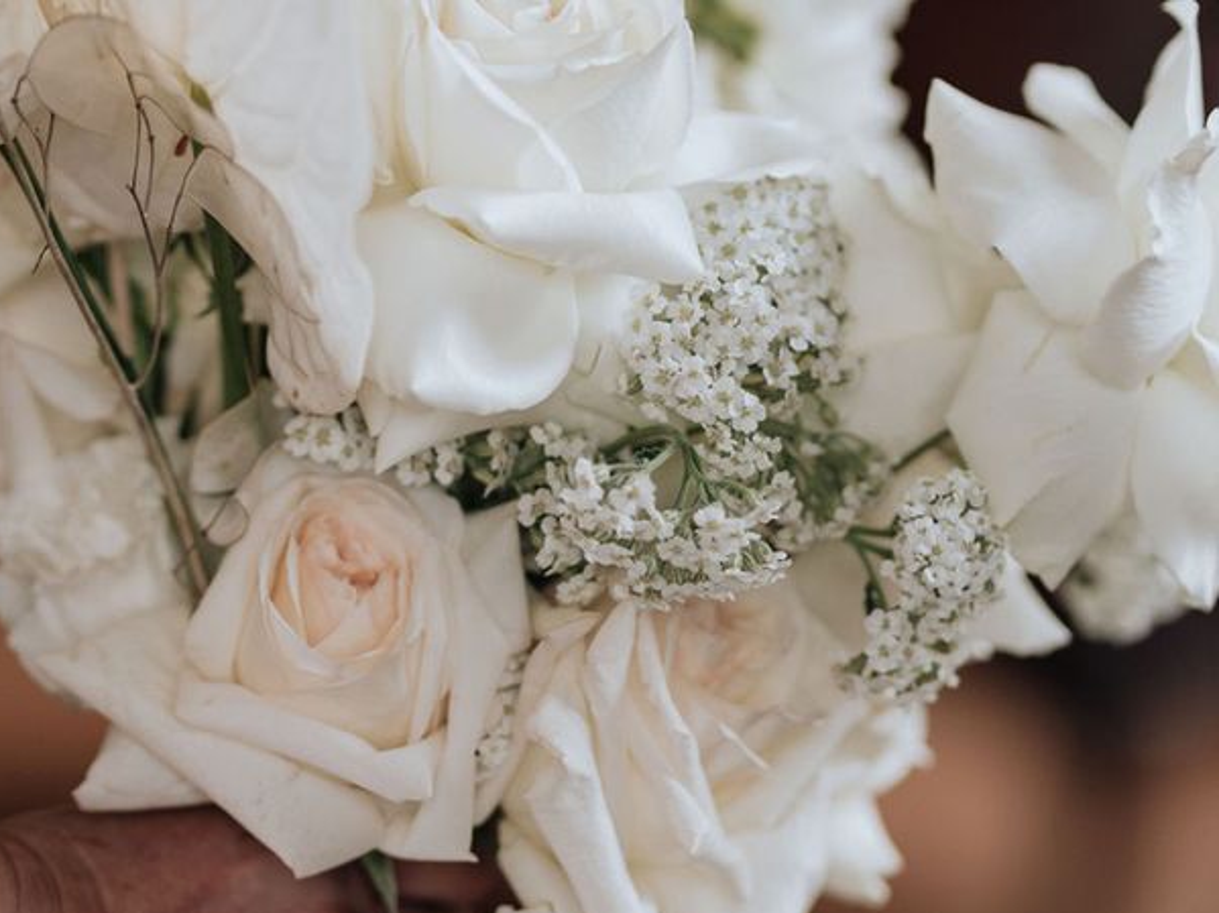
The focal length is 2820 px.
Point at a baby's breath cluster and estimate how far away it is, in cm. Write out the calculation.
Pixel: (762, 358)
Endpoints: (729, 188), (794, 550)
Apparent span = sqrt((794 - 729)^2 + (550 - 188)^2) = 368 px
Physical span ≈ 7.0 cm
Depth = focal length * physical span / apparent span = 2820 * 7.0 / 368 = 53.6 cm
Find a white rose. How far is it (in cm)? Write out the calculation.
Pixel: (318, 674)
Endpoints: (82, 796), (521, 572)
Apparent span = sqrt((521 - 82)^2 + (796 - 572)^2) = 493 px
Physical span ≈ 9.8 cm
Depth = focal length * physical span / apparent span = 2820 * 9.8 / 493 = 56.1 cm
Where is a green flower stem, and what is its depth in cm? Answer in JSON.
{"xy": [106, 346], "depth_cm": 56.2}
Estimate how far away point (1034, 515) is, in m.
0.550
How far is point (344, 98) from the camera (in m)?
0.487
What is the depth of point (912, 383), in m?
0.561
